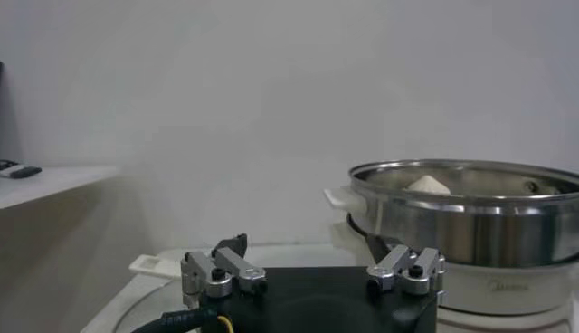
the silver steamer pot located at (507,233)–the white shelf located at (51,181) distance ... 0.67 metres
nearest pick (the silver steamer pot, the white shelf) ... the silver steamer pot
